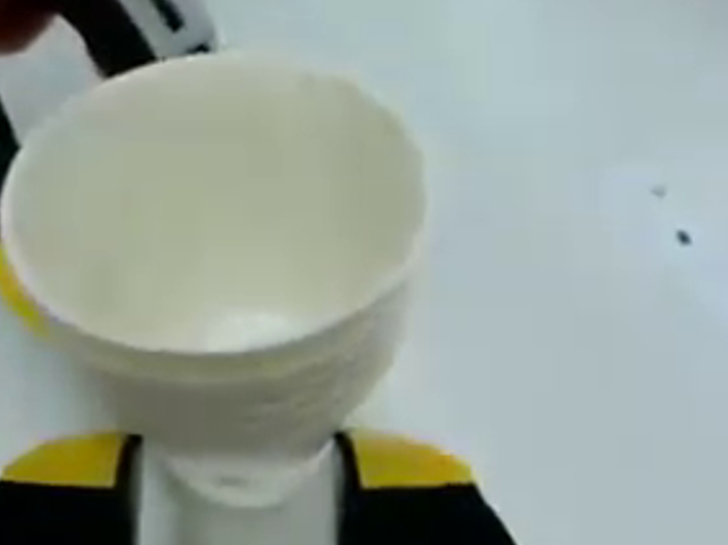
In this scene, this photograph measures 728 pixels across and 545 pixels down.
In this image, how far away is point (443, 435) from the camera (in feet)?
0.582

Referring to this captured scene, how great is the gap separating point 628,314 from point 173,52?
20.4 centimetres

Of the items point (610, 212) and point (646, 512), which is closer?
point (646, 512)

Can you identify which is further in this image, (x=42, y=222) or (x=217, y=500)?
(x=217, y=500)

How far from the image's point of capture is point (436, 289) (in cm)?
21.7

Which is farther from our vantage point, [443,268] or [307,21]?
[307,21]

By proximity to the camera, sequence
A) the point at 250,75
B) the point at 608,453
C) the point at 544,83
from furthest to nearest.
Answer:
the point at 544,83 → the point at 608,453 → the point at 250,75

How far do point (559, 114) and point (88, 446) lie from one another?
30.5 cm

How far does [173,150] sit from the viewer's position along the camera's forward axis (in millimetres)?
109

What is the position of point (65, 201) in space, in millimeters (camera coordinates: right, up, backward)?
(-56, 13, -91)

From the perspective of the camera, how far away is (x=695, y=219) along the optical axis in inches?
10.27

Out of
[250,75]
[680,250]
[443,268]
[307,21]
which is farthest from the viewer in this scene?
[307,21]

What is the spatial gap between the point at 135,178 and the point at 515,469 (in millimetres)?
148

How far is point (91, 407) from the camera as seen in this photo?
166 mm

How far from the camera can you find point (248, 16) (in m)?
0.362

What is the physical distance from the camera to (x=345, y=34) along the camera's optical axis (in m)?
0.350

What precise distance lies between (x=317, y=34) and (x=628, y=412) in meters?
0.301

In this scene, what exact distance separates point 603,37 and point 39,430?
46.6 centimetres

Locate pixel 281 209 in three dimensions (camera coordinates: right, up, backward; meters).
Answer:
(-0.019, 0.015, -0.124)

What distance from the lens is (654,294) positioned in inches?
8.86

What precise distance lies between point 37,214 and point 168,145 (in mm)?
35

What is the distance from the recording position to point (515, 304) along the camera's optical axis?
0.215 metres

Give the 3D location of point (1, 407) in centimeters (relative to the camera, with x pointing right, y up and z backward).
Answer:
(-12.4, -5.3, -15.8)
